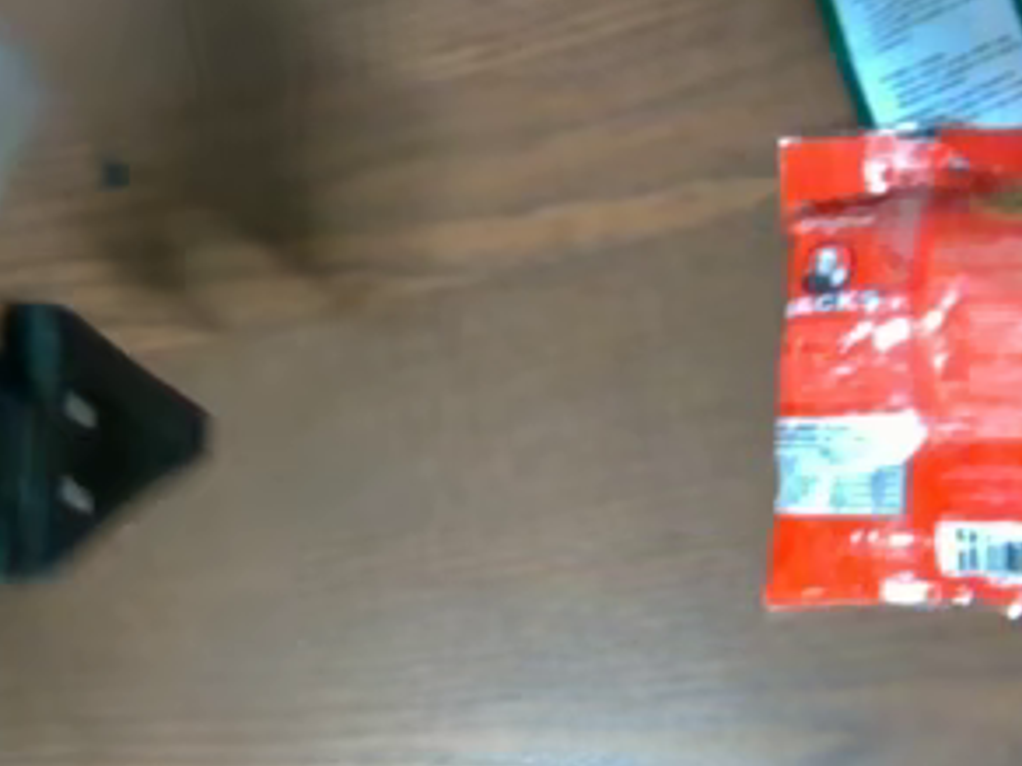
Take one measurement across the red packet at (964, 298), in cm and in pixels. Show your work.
Real size: about 14.7 cm
Edge pixels: (955, 602), (970, 130)
Apparent size = sqrt((970 - 955)^2 + (602 - 130)^2) = 472 px
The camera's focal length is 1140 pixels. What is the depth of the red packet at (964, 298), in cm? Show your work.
Distance = focal length * real size / apparent size = 1140 * 14.7 / 472 = 35.5 cm
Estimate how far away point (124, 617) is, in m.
0.445
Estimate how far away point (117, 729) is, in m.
0.444
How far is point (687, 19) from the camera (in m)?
0.400
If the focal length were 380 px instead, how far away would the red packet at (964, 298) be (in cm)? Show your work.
Distance = focal length * real size / apparent size = 380 * 14.7 / 472 = 11.8 cm
